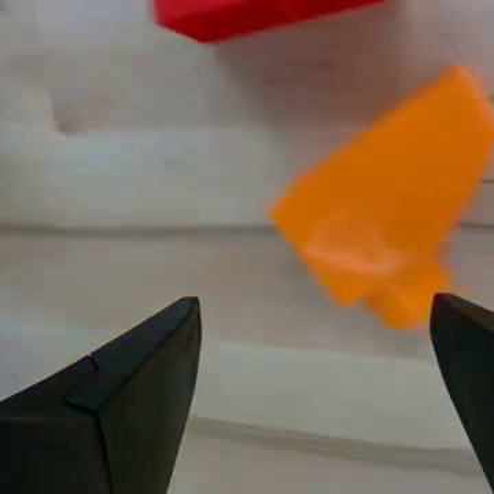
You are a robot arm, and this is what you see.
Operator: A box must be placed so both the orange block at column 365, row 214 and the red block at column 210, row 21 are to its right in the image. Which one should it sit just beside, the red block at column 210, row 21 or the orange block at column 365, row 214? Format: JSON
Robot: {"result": "the red block"}
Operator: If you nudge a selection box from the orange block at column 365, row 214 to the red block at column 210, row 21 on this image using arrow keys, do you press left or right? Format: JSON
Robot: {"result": "left"}
